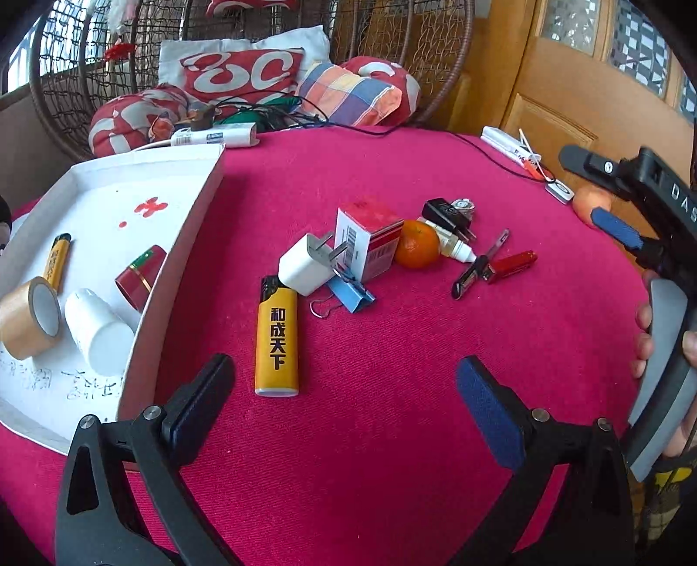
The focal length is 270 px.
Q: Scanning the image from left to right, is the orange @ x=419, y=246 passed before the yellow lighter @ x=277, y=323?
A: no
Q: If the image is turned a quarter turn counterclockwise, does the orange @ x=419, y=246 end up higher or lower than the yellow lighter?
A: higher
